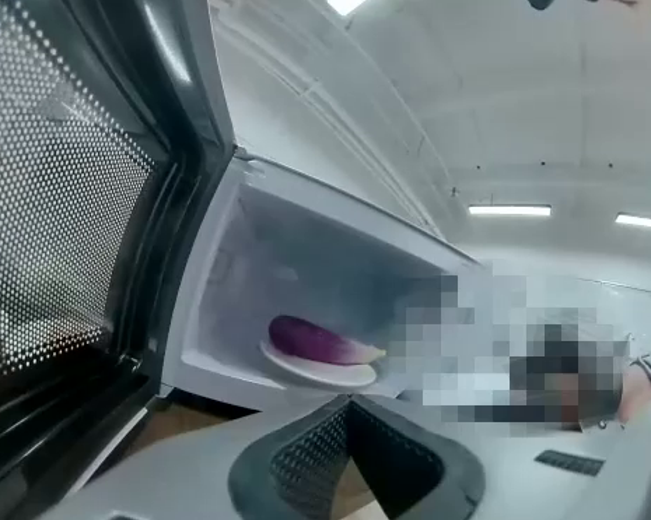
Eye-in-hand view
**The white plate @ (x=328, y=372) or the spot at (x=242, y=262), farther from camera? Answer in a sentence.**
I think the spot at (x=242, y=262).

**What is the distance between the camera and the eggplant @ (x=318, y=341) in cm? Answer in a sentence.**
The eggplant @ (x=318, y=341) sits about 25 centimetres away.

**How far back from the lens is the spot at (x=420, y=309) in cm? Tell me briefly.**
Roughly 30 centimetres.

